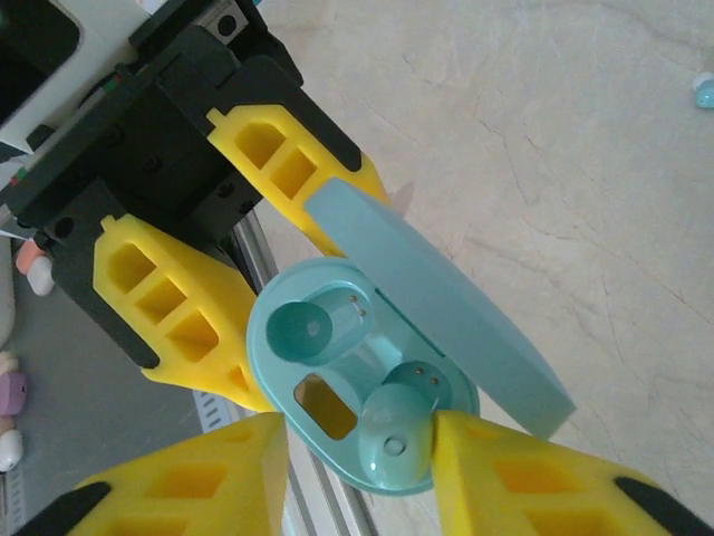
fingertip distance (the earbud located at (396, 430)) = 1.2 centimetres.
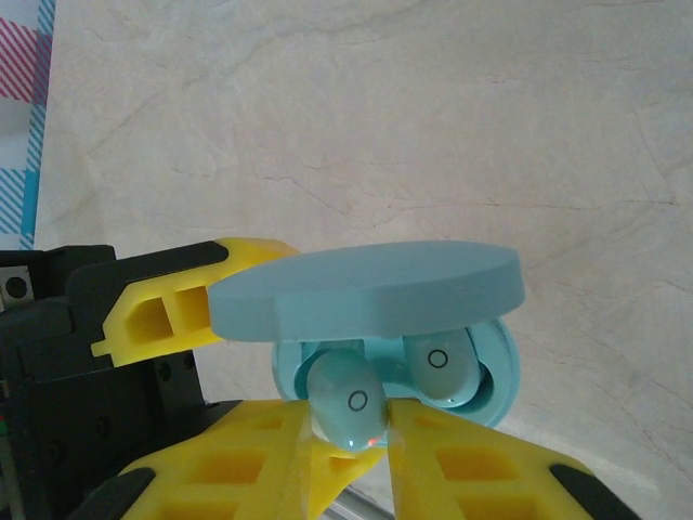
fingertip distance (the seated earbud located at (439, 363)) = 2.4 centimetres.
